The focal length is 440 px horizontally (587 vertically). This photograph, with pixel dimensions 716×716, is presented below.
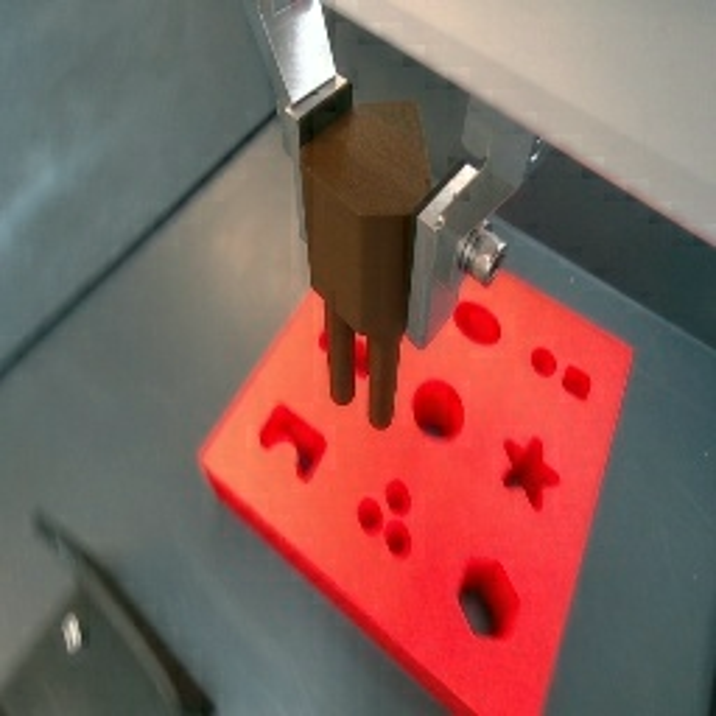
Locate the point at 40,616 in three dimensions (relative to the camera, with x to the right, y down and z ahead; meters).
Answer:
(-0.208, 0.131, 0.291)

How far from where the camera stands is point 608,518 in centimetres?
32.2

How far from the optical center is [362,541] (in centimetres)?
26.5

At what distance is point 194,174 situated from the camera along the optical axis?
0.47 meters

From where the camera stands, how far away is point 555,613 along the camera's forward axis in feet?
0.81

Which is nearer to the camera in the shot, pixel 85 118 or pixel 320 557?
pixel 320 557

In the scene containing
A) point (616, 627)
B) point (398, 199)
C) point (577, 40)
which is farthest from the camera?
point (616, 627)

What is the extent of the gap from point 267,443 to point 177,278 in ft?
0.61

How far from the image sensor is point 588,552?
0.31 metres

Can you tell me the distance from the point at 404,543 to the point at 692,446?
0.836 ft

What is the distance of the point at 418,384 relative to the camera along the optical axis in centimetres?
31.1

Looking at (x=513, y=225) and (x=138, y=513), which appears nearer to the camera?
(x=138, y=513)

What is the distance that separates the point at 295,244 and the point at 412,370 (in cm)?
18.2

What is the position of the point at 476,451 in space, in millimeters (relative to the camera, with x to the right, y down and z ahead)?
(84, 47, 290)

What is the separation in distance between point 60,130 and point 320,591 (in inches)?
15.25

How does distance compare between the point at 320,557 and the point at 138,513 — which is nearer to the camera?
the point at 320,557

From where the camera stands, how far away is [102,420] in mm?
353

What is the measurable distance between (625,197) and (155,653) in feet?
1.40

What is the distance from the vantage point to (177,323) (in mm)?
395

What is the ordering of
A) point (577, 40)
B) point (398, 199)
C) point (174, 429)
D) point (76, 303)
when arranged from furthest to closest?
1. point (76, 303)
2. point (174, 429)
3. point (398, 199)
4. point (577, 40)

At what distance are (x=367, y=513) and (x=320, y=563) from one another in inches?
1.56

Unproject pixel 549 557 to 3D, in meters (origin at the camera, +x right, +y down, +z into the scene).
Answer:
(0.120, 0.090, 0.261)

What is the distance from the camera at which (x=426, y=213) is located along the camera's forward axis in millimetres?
111
